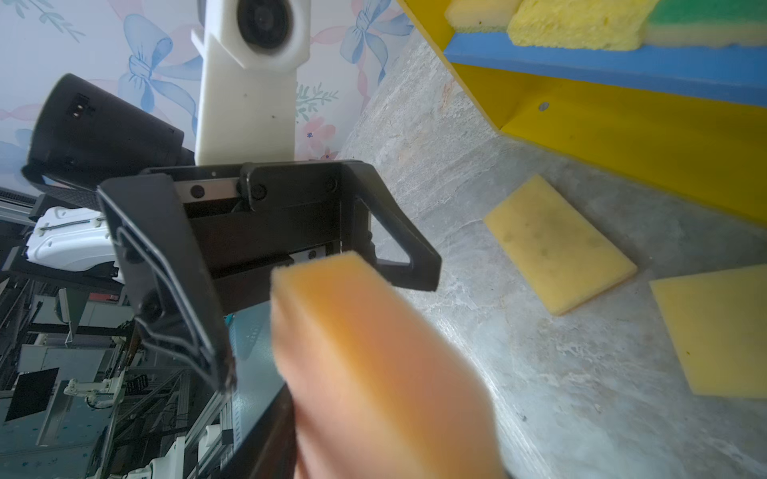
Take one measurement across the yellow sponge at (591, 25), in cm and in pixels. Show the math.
Physical size ≈ 7.2 cm
Edge pixels: (509, 25), (643, 25)
Size in pixels = 643 − 509 = 134 px
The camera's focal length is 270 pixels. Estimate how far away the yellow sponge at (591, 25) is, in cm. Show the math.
Depth = focal length × physical size / size in pixels = 270 × 7.2 / 134 = 14.5 cm
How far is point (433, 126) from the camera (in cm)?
42.9
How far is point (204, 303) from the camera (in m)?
0.068
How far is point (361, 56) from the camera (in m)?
0.579
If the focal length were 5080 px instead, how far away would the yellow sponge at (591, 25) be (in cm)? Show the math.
Depth = focal length × physical size / size in pixels = 5080 × 7.2 / 134 = 273.0 cm
